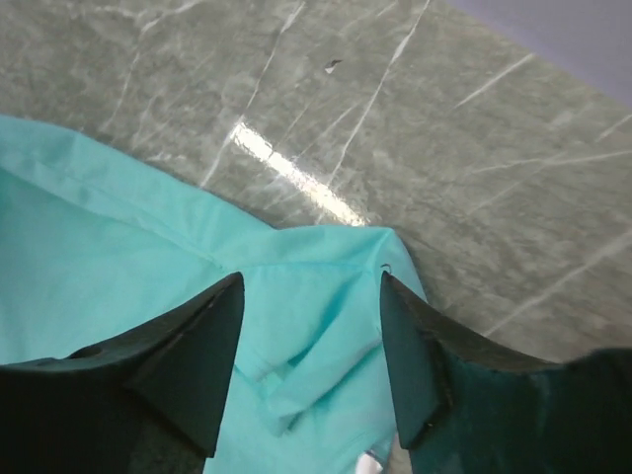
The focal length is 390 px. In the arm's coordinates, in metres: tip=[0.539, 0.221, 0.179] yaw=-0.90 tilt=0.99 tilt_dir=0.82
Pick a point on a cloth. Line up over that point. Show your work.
Cloth: at (111, 242)
Going straight down, the gripper lands at: (361, 279)
Offset right in the image ~ -0.236 m
Offset up in the image ~ 0.034 m
Image right, in the arm's axes = (cos(yaw), sin(yaw)) = (cos(-0.90), sin(-0.90)) = (0.622, -0.783)
Image up, in the arm's axes = (-sin(yaw), cos(yaw)) = (0.783, 0.622)
Move = offset right * image right + offset up * image up = -0.236 * (0.622, -0.783) + 0.034 * (0.783, 0.622) = (-0.120, 0.206) m
Target = tip + move = (0.539, 0.221) + (-0.120, 0.206) = (0.419, 0.427) m
Distance to move = sqrt((-0.120)**2 + 0.206**2) = 0.238 m
Lined up to begin with (within 0.02 m)? 0.238 >= 0.02, so no
